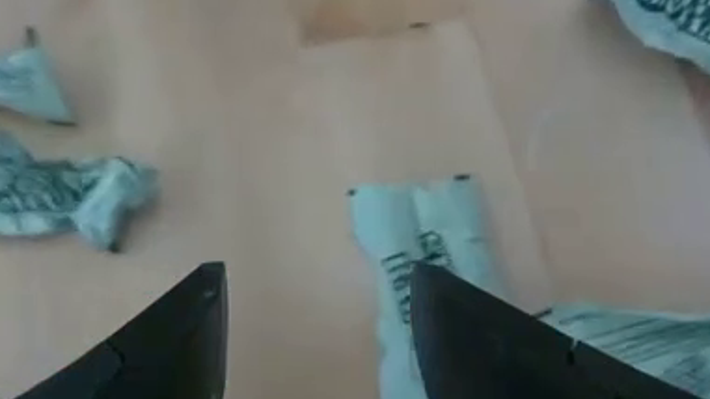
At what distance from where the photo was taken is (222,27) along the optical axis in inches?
6.08

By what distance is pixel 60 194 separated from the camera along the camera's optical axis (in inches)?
5.21

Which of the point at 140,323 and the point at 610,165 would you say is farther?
the point at 610,165

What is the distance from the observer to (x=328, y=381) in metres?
0.134

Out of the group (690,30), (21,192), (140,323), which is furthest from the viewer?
(690,30)

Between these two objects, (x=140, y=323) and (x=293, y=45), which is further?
(x=293, y=45)

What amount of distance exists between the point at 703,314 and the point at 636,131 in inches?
1.71

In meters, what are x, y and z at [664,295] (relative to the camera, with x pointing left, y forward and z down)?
(-0.067, 0.144, 0.021)

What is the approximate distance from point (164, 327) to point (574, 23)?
13.1cm

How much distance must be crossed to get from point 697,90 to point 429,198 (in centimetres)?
7.1

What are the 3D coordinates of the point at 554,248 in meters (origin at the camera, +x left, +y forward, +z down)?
(-0.044, 0.145, 0.011)

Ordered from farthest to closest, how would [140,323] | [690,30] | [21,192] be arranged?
[690,30] → [21,192] → [140,323]

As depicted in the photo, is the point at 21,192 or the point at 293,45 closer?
the point at 21,192

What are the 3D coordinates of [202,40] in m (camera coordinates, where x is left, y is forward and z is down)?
(0.040, 0.153, -0.042)

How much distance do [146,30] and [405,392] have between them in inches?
4.32

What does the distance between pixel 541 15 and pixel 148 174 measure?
0.350 ft

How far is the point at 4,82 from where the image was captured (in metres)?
0.132

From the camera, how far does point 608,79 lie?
0.516ft

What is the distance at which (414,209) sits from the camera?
5.67 inches

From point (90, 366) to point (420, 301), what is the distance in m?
0.057

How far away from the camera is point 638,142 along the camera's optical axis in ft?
0.503

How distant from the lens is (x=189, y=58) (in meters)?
0.151

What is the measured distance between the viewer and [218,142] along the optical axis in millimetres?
146
